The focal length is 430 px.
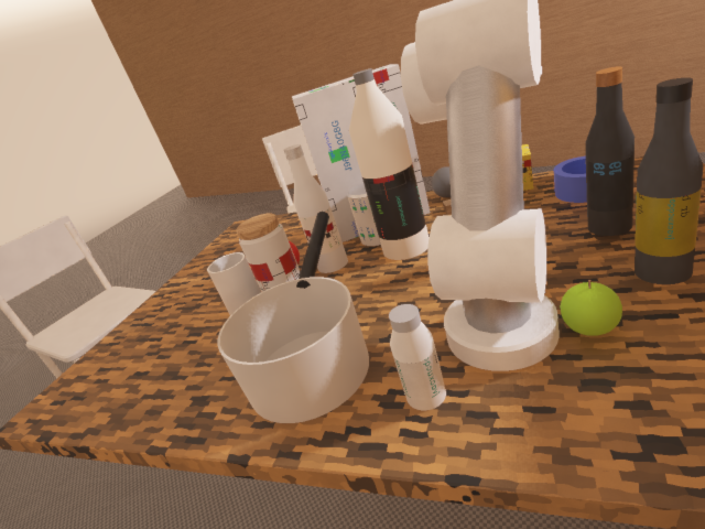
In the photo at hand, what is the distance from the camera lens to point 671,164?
0.459 meters

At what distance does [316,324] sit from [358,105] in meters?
0.341

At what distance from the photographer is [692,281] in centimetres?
51.6

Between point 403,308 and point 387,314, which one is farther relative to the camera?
point 387,314

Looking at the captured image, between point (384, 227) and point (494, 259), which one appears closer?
point (494, 259)

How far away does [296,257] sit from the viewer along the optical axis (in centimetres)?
82.0

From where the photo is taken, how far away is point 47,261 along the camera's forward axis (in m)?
1.873

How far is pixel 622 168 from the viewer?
1.951 ft

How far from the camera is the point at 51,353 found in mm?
1668

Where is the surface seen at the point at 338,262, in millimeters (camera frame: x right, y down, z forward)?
(-25, -3, 793)

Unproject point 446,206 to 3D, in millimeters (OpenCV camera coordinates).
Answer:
(189, -116, 863)

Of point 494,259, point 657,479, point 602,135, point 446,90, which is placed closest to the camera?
point 657,479

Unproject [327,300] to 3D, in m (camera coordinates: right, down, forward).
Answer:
(-0.035, 0.050, 0.599)

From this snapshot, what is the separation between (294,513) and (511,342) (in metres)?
1.132

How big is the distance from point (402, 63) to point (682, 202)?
1.152ft

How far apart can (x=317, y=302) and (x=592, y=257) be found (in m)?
0.396

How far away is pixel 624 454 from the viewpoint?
363mm

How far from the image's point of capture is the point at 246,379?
480 millimetres

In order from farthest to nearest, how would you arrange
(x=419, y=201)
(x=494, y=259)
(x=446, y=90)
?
(x=419, y=201), (x=446, y=90), (x=494, y=259)

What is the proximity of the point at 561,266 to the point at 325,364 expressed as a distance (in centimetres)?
37.4

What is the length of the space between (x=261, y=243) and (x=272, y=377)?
253mm

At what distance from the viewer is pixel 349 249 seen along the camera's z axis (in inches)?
33.84

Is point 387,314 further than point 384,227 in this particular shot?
No
